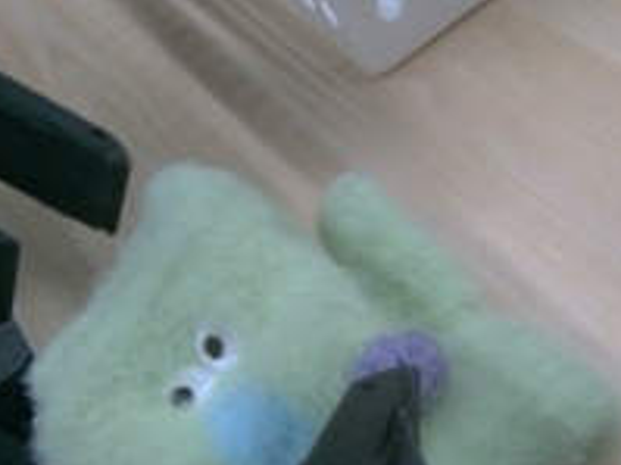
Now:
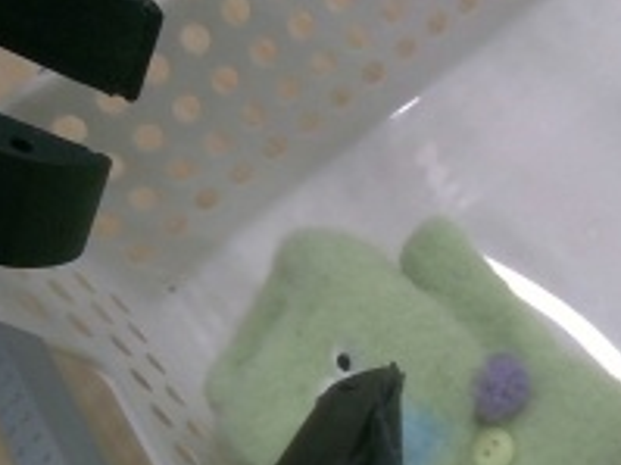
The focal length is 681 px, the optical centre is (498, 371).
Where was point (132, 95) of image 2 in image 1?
moved
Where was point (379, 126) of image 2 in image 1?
out of view
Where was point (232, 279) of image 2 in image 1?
out of view
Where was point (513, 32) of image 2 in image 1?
out of view
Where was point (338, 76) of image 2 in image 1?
out of view
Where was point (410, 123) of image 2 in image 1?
out of view
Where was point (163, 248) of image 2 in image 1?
out of view
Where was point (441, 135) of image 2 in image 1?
out of view
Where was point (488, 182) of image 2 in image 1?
out of view
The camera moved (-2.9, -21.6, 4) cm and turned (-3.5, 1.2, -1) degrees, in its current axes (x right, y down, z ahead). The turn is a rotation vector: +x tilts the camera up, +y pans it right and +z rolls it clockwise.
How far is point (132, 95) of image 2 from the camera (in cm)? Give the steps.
Same point in image 1: it moved, so can't triangulate
Depth ~ 15.4 cm
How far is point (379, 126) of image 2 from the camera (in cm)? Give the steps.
Same point in image 1: out of view, so can't triangulate
Depth ~ 26.6 cm
